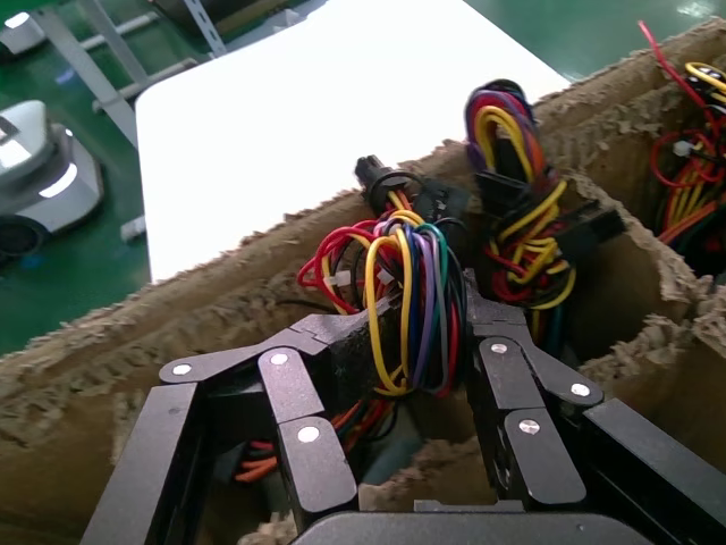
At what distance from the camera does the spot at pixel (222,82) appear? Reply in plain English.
Relative to the camera, the spot at pixel (222,82) sits at a depth of 88.8 centimeters.
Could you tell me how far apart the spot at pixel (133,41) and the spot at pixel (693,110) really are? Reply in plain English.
Straight-line distance, the spot at pixel (133,41) to the spot at pixel (693,110): 316.8 centimeters.
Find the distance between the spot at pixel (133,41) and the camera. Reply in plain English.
The distance from the camera to the spot at pixel (133,41) comes out to 279.7 centimeters.
